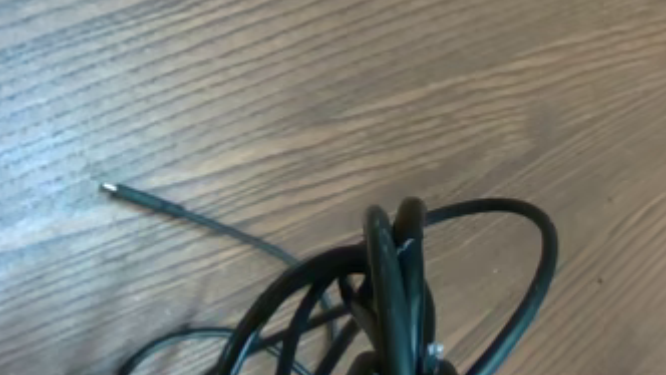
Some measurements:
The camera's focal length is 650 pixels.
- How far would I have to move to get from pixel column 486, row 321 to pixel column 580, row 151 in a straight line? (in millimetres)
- Straight line: 175 mm.
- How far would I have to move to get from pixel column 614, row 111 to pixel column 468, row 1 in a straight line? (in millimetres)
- Straight line: 182 mm.
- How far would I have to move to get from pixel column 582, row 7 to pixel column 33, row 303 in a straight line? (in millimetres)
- Straight line: 476 mm.
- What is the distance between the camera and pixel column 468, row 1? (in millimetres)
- Looks like 482 mm.
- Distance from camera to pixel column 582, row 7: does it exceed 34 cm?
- Yep
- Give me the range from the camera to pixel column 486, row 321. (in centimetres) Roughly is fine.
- It's about 45 cm away.
